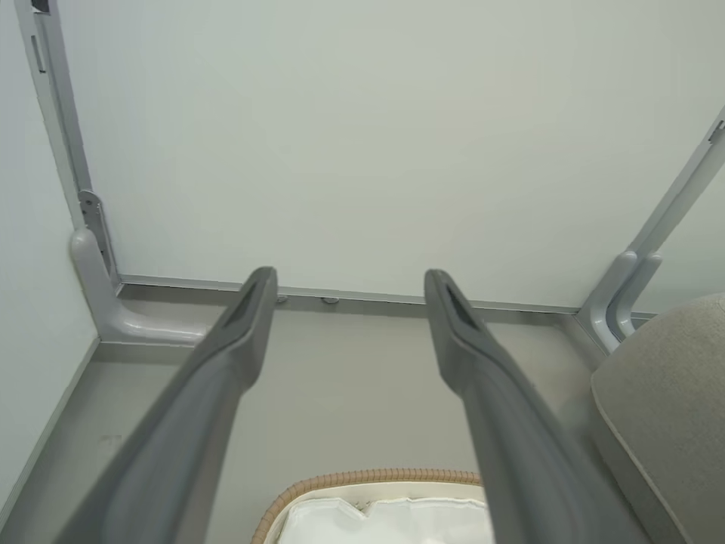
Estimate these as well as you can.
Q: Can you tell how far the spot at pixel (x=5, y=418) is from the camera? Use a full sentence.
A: The depth of the spot at pixel (x=5, y=418) is 33.3 centimetres.
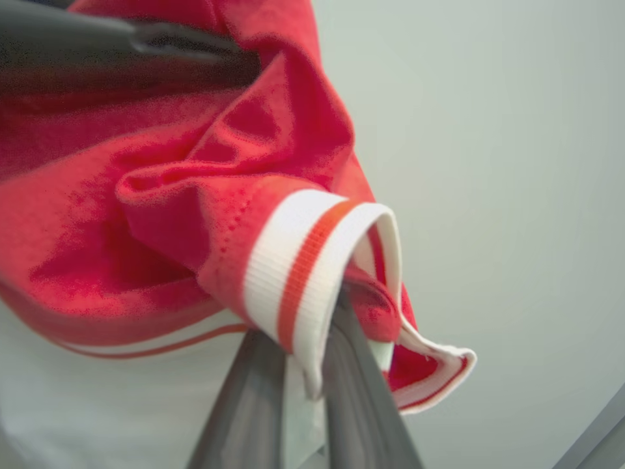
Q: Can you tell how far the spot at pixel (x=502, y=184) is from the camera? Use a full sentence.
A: The depth of the spot at pixel (x=502, y=184) is 49.6 centimetres.
